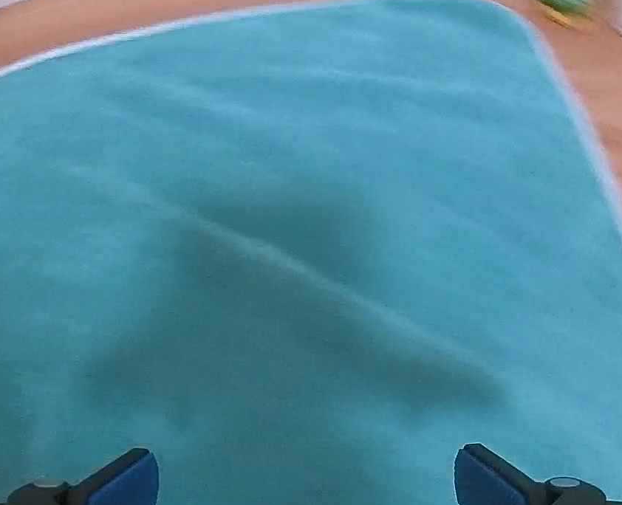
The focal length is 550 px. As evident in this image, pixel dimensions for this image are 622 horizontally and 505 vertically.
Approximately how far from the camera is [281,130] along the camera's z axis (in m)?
0.273

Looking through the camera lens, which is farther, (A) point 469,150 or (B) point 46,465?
(A) point 469,150

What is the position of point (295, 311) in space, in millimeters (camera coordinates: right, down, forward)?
(-6, 25, 231)

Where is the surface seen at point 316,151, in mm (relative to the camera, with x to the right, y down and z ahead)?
(3, -50, 268)

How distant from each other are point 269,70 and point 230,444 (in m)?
0.198

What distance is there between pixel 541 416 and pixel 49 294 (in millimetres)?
230

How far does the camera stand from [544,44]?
312 millimetres

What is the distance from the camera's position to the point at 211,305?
23.2 centimetres

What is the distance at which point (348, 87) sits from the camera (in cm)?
28.8

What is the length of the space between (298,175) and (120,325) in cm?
10.9

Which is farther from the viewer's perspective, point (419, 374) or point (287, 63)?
point (287, 63)

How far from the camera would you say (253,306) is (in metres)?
0.232

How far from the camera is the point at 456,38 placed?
1.003ft

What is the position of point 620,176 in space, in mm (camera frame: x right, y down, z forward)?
(173, -48, 271)

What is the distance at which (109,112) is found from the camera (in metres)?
0.284

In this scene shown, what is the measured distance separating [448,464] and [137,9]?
351 millimetres

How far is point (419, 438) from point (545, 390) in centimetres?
6.1

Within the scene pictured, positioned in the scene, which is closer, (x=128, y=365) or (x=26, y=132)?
(x=128, y=365)

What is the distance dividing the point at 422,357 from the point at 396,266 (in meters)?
0.044

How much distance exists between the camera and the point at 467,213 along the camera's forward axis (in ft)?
0.835

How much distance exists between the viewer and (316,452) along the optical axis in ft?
0.670
